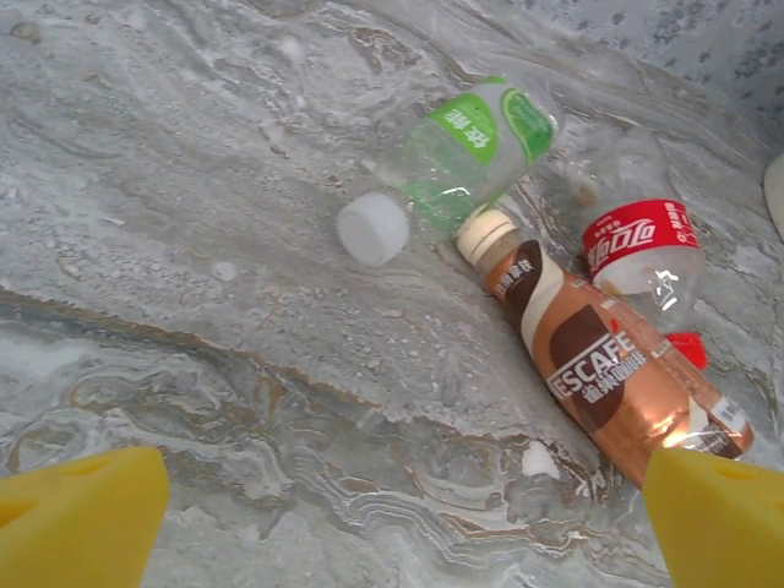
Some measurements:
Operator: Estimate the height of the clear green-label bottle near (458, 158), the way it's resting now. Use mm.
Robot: 58 mm
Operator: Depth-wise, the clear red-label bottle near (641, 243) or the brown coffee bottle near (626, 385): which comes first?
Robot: the brown coffee bottle
